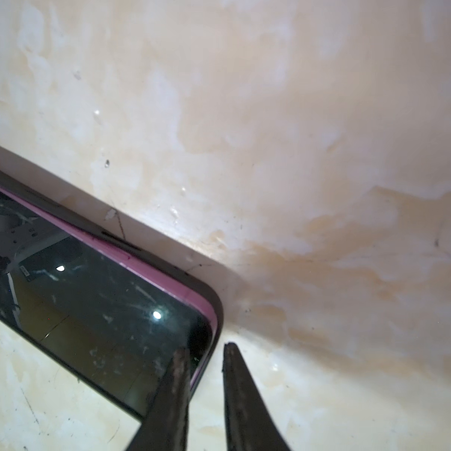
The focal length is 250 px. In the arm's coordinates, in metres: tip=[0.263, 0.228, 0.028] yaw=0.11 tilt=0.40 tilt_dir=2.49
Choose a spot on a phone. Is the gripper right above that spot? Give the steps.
Phone: pixel (98, 303)
Going straight down, the gripper lands at: (203, 352)
Offset right in the image ≈ -0.048 m
Offset up in the image ≈ 0.011 m
Image right, in the arm's axes = (cos(yaw), sin(yaw)) = (cos(0.11), sin(0.11)) = (0.994, 0.110)
Image up, in the arm's axes = (-sin(yaw), cos(yaw)) = (-0.110, 0.994)
Move = offset right × image right + offset up × image up = -0.048 × (0.994, 0.110) + 0.011 × (-0.110, 0.994) = (-0.049, 0.006) m
Goal = tip + move = (0.263, 0.228) + (-0.049, 0.006) = (0.214, 0.234) m
Length of the move = √((-0.049)² + 0.006²) = 0.049 m
Lined up (within 0.02 m)? 0.049 ≥ 0.02, so no
